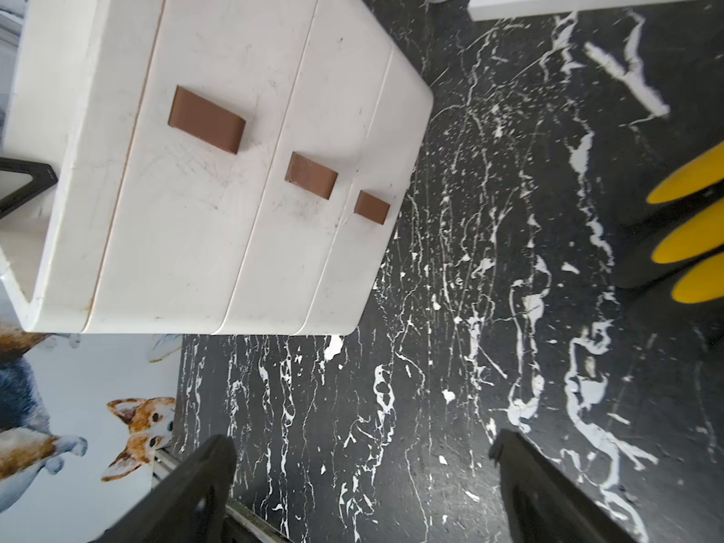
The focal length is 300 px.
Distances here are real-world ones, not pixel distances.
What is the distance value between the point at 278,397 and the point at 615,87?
0.456m

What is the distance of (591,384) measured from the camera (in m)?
0.201

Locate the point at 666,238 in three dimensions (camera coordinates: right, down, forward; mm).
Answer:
(174, -18, 172)

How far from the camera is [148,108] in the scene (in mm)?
162

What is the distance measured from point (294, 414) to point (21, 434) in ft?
1.695

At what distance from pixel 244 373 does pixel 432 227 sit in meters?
0.368

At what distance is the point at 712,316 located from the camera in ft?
0.558

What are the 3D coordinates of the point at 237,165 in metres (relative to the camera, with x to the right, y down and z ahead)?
(-0.081, -0.064, 0.200)

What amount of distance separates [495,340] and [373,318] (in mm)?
128

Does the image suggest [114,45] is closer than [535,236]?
Yes

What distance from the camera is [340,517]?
0.321 m

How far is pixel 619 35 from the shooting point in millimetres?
220

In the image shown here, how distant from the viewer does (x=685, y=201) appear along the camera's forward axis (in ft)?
0.594

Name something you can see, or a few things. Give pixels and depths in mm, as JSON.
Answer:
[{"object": "brown handle", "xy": [207, 119], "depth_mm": 176}]

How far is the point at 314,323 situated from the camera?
0.974ft

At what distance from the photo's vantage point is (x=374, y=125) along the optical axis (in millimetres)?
268

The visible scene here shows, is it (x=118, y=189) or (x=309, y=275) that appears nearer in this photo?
(x=118, y=189)

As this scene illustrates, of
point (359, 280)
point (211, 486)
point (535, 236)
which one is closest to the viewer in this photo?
point (211, 486)
